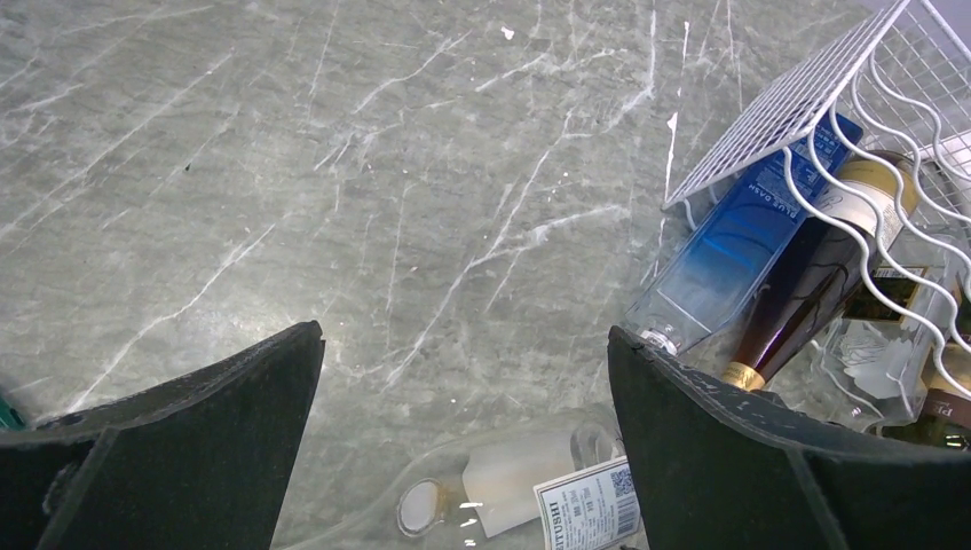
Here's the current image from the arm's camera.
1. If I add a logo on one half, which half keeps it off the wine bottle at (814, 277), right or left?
left
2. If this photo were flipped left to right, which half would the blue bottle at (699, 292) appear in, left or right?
left
